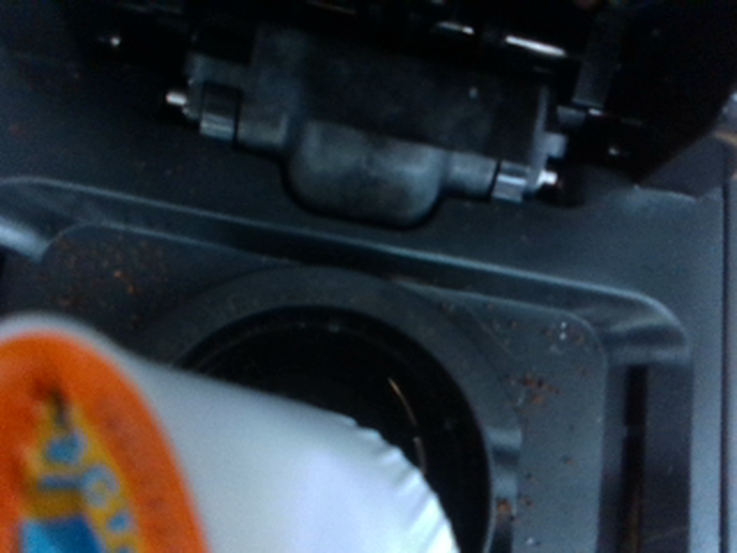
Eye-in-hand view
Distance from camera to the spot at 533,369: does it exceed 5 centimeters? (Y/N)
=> Y
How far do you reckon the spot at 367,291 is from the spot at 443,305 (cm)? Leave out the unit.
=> 1.6
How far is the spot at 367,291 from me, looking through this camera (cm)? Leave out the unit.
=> 9.9
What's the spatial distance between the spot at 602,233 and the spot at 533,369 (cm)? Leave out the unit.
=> 2.3
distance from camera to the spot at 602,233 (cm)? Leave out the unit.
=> 10.6
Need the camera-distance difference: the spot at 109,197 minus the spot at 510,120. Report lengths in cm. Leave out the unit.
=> 2.1
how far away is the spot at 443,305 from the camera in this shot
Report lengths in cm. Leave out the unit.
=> 10.9
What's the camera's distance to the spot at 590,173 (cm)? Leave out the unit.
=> 10.9
